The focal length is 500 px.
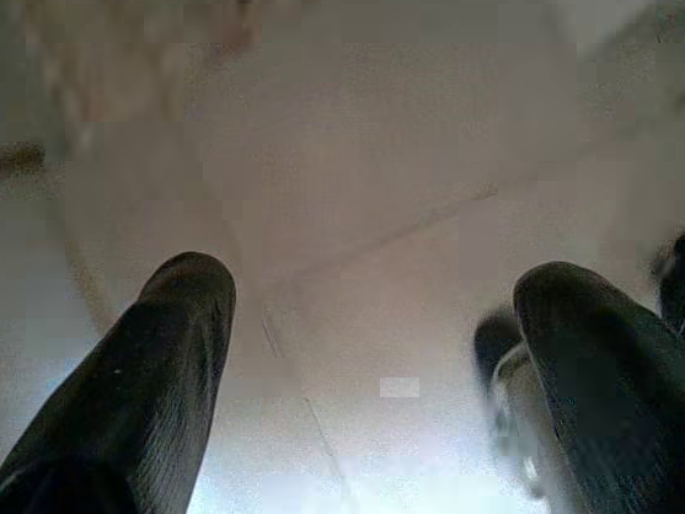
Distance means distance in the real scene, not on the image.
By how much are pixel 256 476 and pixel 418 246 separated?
36.4cm

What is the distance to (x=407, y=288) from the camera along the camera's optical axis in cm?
60.4

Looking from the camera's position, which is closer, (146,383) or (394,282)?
(146,383)

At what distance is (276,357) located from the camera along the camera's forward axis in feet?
2.093

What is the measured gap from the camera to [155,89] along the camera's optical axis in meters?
0.644

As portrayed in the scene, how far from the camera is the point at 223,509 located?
0.656 m

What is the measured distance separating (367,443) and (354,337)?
0.445ft

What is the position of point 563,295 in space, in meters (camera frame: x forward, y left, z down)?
(0.086, -0.038, 0.007)

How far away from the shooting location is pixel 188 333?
0.072 meters

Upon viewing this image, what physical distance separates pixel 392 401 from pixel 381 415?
22mm

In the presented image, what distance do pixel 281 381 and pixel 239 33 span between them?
43.9 centimetres

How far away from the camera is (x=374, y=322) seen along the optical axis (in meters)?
0.609

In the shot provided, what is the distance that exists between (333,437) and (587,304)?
596mm

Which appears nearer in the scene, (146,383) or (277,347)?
(146,383)

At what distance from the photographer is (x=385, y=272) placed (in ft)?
1.974

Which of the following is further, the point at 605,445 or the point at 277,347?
the point at 277,347

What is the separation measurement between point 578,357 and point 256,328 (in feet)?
1.896

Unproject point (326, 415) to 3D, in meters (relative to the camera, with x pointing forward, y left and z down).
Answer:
(0.633, 0.020, 0.200)

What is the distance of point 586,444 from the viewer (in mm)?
77

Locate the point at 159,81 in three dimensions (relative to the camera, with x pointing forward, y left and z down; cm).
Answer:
(64.2, 23.5, -22.5)

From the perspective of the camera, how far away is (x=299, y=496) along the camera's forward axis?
2.126ft
